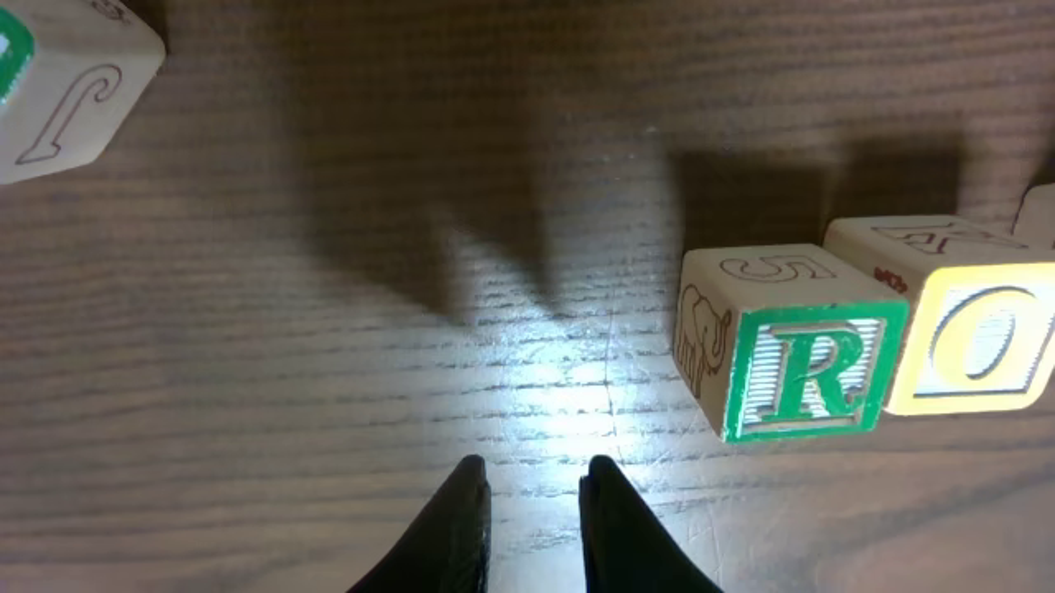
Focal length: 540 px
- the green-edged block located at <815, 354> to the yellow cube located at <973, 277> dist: 0.03 m
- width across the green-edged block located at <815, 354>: 0.03 m
